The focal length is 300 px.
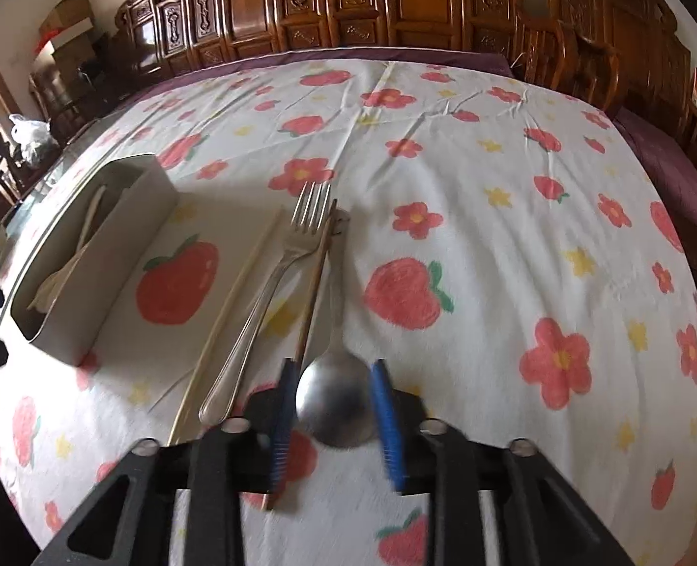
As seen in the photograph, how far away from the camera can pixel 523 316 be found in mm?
163

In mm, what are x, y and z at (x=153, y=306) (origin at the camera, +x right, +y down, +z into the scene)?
(-148, 17, 196)

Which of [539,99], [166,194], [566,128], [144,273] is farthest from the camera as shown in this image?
[539,99]

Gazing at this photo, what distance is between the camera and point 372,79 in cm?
37.0

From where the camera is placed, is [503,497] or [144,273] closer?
[503,497]

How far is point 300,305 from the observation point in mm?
183

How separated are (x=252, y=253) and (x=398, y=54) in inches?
35.58

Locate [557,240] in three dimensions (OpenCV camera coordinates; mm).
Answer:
(160, -33, 190)

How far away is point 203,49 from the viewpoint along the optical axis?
3.225 feet

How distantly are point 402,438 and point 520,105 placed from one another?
17.18 inches

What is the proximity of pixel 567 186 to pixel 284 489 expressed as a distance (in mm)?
326

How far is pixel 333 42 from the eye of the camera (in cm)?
88.6

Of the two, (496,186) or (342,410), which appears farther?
(496,186)

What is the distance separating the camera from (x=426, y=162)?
247 millimetres

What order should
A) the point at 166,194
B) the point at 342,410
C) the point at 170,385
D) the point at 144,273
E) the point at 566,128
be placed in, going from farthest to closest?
the point at 566,128, the point at 166,194, the point at 144,273, the point at 170,385, the point at 342,410

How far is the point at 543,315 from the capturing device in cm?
16.2

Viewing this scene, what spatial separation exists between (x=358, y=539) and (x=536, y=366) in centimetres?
13.4

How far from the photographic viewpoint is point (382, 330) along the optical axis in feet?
0.555

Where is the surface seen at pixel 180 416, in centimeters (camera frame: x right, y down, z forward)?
(-10.0, 8.0, 14.9)

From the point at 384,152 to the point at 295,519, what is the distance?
0.286 meters

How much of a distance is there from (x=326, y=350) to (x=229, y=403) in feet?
0.210

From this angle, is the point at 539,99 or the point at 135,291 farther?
the point at 539,99

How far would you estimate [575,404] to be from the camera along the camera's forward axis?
0.130 metres
